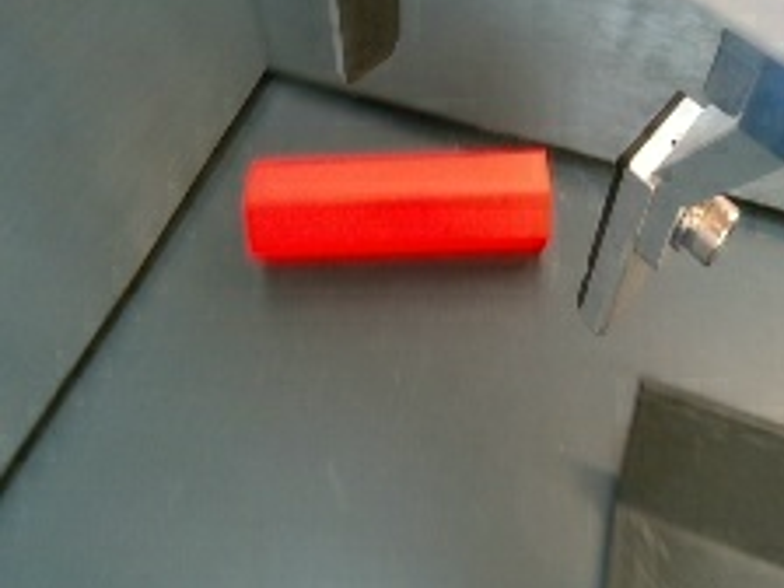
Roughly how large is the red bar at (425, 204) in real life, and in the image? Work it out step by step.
Physical size ~ 14.8 cm
Edge pixels: (245, 212), (550, 200)
Size in the image = sqrt((550 - 245)**2 + (212 - 200)**2) = 305 px
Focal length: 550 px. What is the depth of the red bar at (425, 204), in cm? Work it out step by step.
Distance from the camera = focal length * physical size / size in the image = 550 * 14.8 / 305 = 26.7 cm
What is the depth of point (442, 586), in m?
0.215
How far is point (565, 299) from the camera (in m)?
0.279
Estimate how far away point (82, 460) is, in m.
0.242
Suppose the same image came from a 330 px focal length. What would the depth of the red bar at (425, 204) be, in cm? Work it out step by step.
Distance from the camera = focal length * physical size / size in the image = 330 * 14.8 / 305 = 16.0 cm
